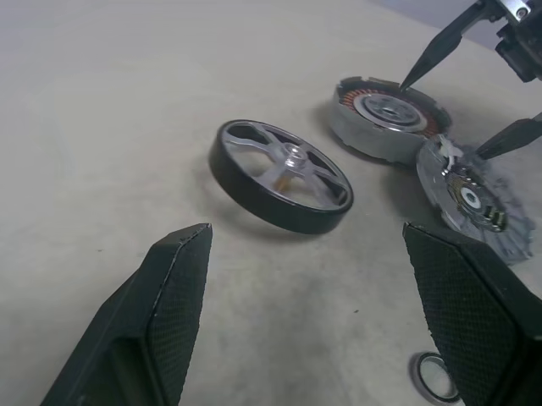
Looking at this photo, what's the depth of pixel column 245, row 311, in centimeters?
The camera is 11.3 cm from pixel column 245, row 311.
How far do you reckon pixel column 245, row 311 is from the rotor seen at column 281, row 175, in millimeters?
55 mm
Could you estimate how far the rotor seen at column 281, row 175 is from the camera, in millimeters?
136 mm from the camera.
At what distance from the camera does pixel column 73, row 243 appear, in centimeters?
Approximately 11.9 cm.
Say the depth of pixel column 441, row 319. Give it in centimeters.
It's 8.0 cm away.
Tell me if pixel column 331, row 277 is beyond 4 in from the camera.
Yes
